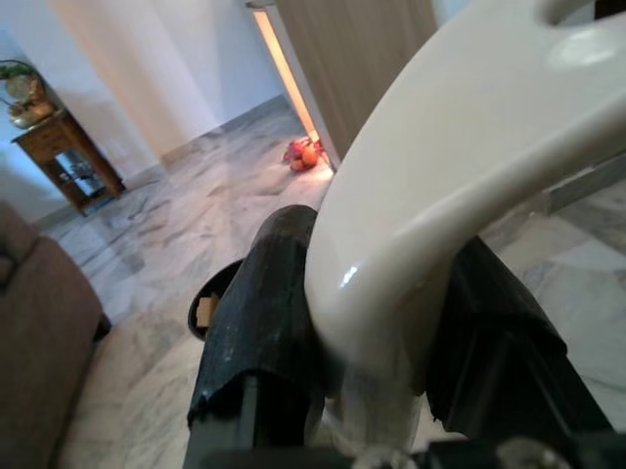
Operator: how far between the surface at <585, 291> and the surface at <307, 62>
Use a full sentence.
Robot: The real-world distance between the surface at <585, 291> and the surface at <307, 62> is approximately 94.6 cm.
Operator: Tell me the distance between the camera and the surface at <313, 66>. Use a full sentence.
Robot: The photo places the surface at <313, 66> at a depth of 119.1 cm.
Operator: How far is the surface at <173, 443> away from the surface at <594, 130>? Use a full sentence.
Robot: Measured point to point, the surface at <173, 443> and the surface at <594, 130> are 121.5 cm apart.
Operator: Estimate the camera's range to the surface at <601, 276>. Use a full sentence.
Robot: From where the picture was taken, the surface at <601, 276> is about 92.0 cm away.
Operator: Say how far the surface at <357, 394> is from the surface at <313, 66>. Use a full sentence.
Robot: The distance separating the surface at <357, 394> and the surface at <313, 66> is roughly 123.7 cm.
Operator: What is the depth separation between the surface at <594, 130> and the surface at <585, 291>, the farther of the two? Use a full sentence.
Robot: The camera's distance to the surface at <585, 291> is greater than its distance to the surface at <594, 130> by 85.7 cm.
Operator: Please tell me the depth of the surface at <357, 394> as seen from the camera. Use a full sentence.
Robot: In this image, the depth of the surface at <357, 394> is roughly 6.7 cm.
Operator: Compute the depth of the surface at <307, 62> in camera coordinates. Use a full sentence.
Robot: The range from the camera to the surface at <307, 62> is 118.0 cm.
